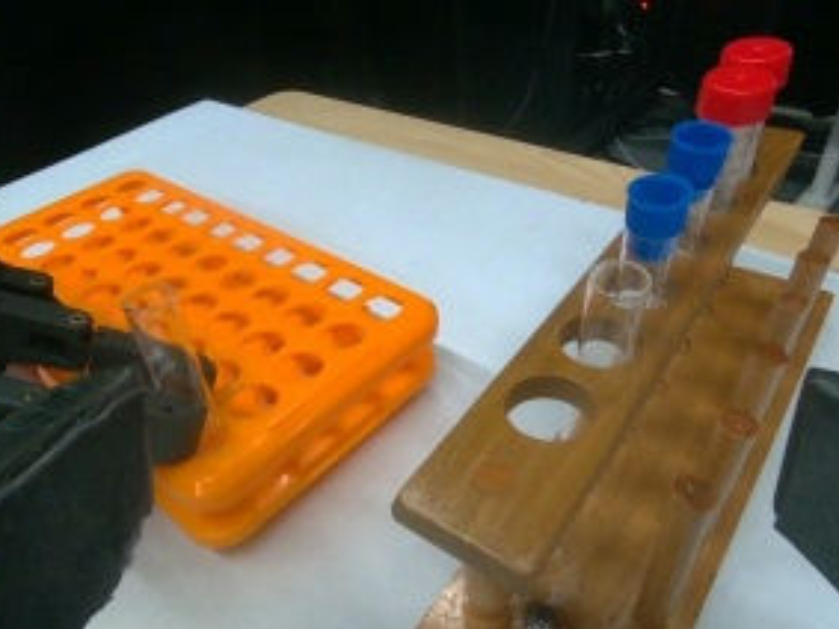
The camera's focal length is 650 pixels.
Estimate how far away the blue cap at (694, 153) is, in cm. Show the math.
Actual size: about 1.4 cm
Endpoints: (670, 145), (720, 162)
Size in pixels = sqrt((720 - 670)^2 + (162 - 145)^2) = 53 px
Depth = focal length * actual size / size in pixels = 650 * 1.4 / 53 = 17.2 cm
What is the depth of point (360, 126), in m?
0.582
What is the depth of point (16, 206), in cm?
47.6
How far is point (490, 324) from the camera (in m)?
0.322
